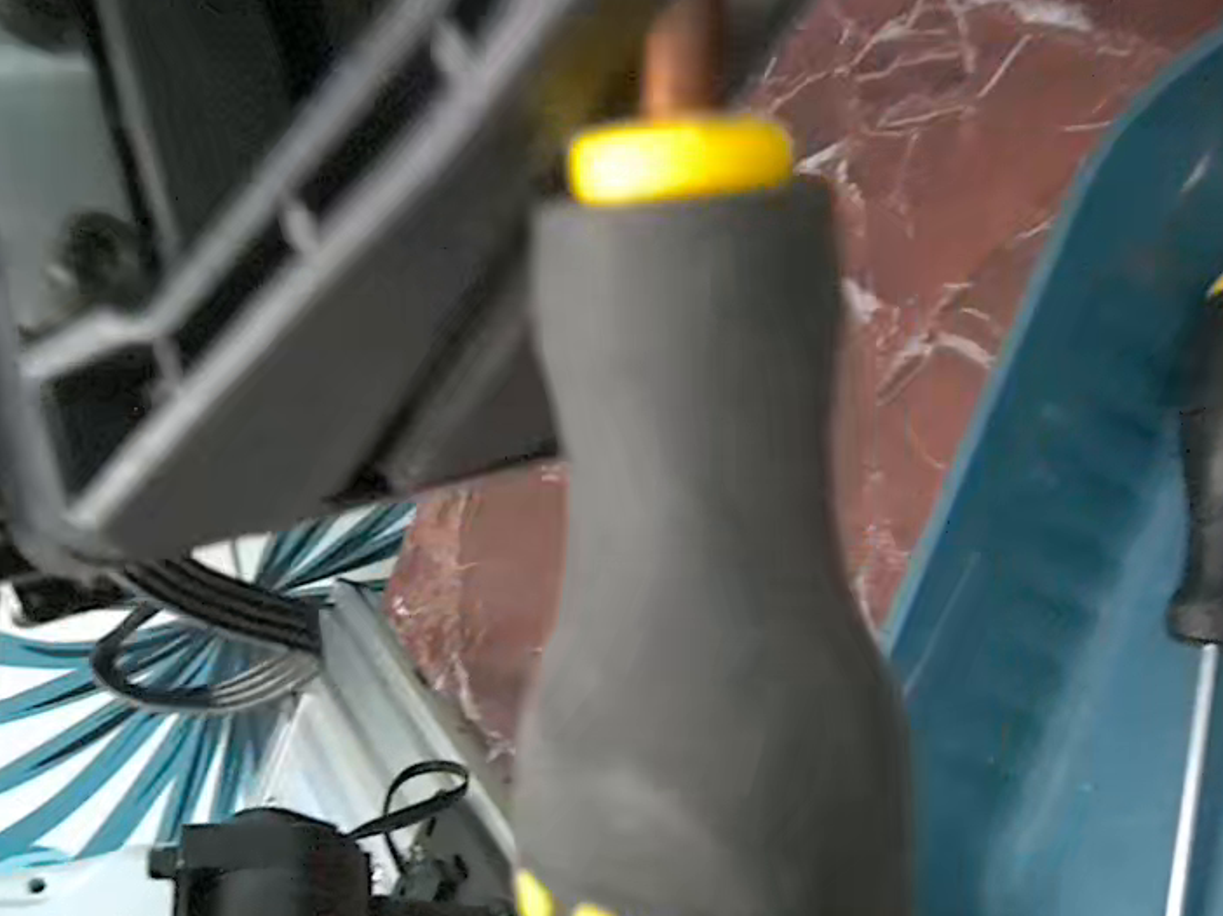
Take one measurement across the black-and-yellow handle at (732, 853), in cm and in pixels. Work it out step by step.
True size ~ 2.3 cm
Edges: (523, 861), (909, 847)
Size in pixels = sqrt((909 - 523)**2 + (861 - 847)**2) = 386 px
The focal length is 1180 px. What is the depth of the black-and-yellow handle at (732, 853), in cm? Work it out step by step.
Distance from the camera = focal length * true size / size in pixels = 1180 * 2.3 / 386 = 7.0 cm
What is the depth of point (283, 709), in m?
0.745
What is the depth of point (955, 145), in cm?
40.1
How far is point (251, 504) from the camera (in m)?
0.092
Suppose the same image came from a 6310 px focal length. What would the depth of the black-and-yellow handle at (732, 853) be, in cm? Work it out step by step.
Distance from the camera = focal length * true size / size in pixels = 6310 * 2.3 / 386 = 37.6 cm
